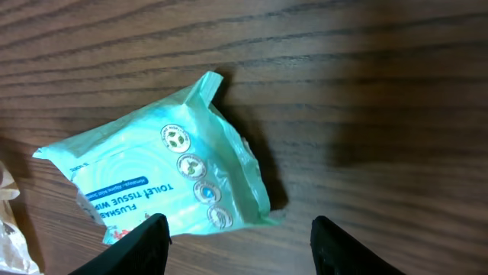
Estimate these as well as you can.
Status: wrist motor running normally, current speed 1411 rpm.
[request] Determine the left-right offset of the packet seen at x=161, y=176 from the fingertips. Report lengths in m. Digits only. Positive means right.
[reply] -0.04
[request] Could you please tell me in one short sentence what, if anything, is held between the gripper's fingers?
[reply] Nothing is held between the gripper's fingers.
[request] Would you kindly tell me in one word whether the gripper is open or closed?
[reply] Open
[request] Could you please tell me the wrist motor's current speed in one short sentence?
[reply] The wrist motor's current speed is 1411 rpm.
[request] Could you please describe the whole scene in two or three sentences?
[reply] A pale blue packet with a row of round printed emblems and some blue text lies on a dark wood-grain surface. Part of another light-coloured, wrapper-like item shows at the left edge. Two dark gripper fingers are visible at the bottom of the view.
